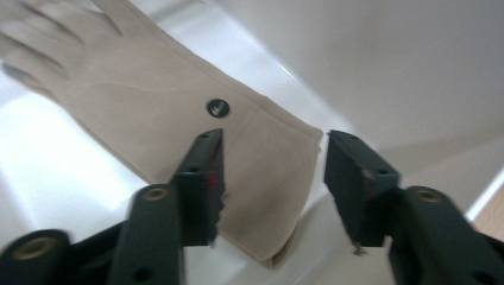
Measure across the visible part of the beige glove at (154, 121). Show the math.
Actual span ≈ 9.4 cm
Edges: (125, 163), (200, 59)
Apparent span = √((200 − 125)² + (163 − 59)²) = 128 px
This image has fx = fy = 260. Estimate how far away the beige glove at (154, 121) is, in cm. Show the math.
Distance = focal length × actual span / apparent span = 260 × 9.4 / 128 = 19.1 cm
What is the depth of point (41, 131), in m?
0.177
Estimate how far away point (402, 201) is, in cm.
6.9
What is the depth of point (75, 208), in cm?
15.8
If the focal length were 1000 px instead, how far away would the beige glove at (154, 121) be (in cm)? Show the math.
Distance = focal length × actual span / apparent span = 1000 × 9.4 / 128 = 73.4 cm
